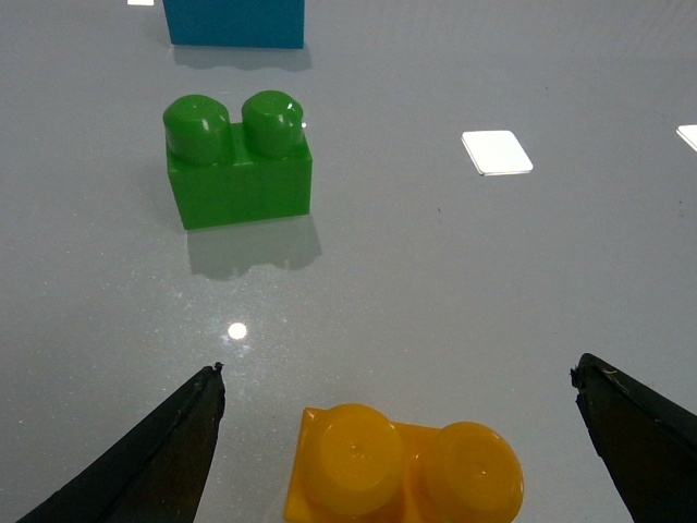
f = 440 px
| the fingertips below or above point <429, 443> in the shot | above |
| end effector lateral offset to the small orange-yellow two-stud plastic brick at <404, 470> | right 0.2 inches |
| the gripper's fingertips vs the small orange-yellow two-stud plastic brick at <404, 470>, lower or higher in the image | higher |
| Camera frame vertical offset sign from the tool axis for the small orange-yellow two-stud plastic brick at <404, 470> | down |
